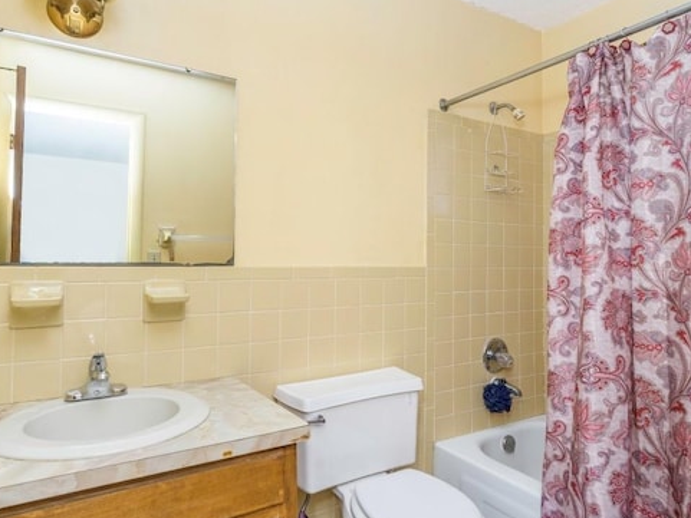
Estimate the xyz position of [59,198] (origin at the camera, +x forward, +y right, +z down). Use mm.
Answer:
(1321, -795, -168)

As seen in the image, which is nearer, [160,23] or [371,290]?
[160,23]

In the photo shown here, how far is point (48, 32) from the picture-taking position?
1312mm

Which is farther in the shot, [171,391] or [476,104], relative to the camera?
[476,104]

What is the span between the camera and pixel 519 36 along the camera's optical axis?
89.8 inches

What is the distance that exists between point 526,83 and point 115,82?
1.88 meters

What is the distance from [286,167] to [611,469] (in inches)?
55.8

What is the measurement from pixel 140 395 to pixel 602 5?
2.50 meters

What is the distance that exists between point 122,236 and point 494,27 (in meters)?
1.91

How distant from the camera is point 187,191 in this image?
4.85 ft

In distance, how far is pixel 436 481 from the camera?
1495mm

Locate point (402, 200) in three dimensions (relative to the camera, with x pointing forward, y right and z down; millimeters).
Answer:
(1882, 241, -244)

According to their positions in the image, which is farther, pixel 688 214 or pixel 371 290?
pixel 371 290

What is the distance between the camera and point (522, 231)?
2.24m

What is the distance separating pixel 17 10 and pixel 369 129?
112cm

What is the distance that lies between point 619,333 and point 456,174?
37.7 inches

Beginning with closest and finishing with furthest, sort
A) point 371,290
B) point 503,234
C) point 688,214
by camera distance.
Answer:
1. point 688,214
2. point 371,290
3. point 503,234

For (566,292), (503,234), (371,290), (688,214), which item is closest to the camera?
(688,214)

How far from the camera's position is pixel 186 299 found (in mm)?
1393

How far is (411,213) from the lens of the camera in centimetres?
190

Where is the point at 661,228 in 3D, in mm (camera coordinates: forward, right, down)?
(1287, 925, -88)

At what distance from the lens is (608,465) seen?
1.33m

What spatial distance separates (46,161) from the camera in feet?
4.30
